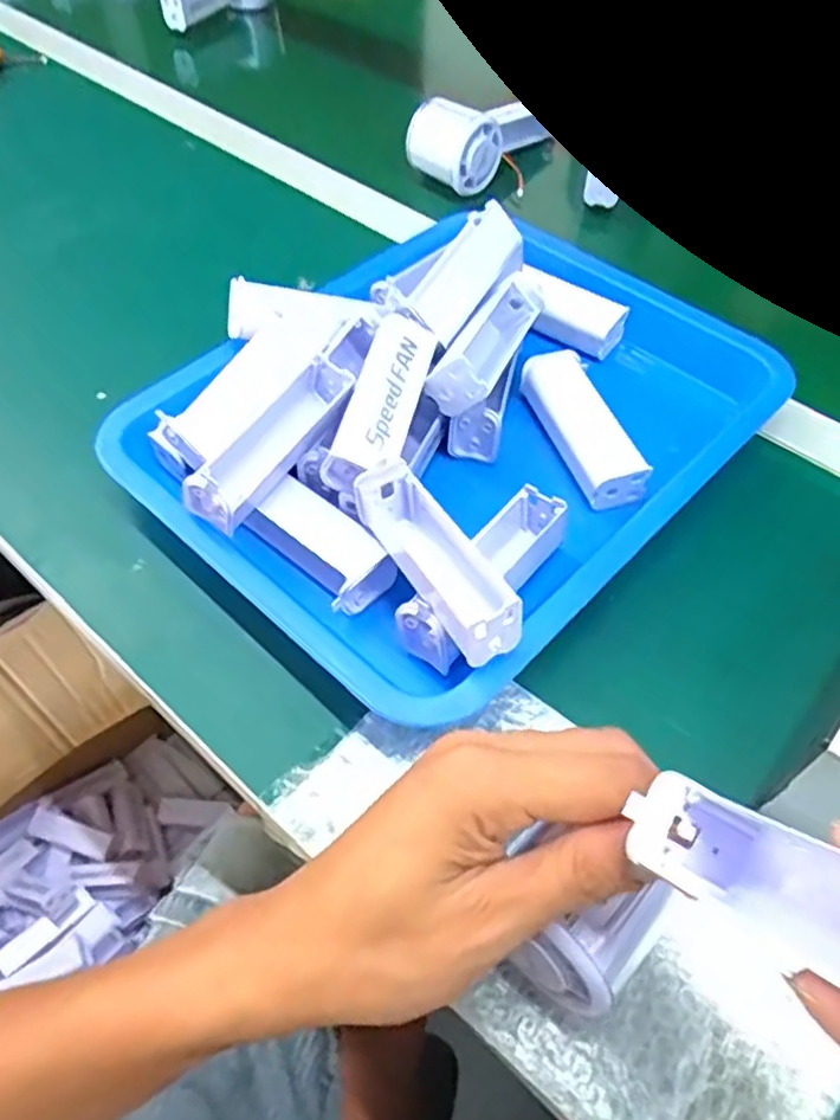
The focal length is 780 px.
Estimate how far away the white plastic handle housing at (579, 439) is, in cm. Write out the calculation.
Edges: (534, 356), (631, 503)
True span ~ 10.1 cm
Apparent span = sqrt((631 - 534)**2 + (503 - 356)**2) = 176 px
Depth = focal length * true span / apparent span = 780 * 10.1 / 176 = 44.8 cm
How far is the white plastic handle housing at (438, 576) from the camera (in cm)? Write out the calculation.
Edges: (371, 468), (509, 651)
True span ~ 10.1 cm
Apparent span = sqrt((509 - 371)**2 + (651 - 468)**2) = 229 px
Depth = focal length * true span / apparent span = 780 * 10.1 / 229 = 34.4 cm
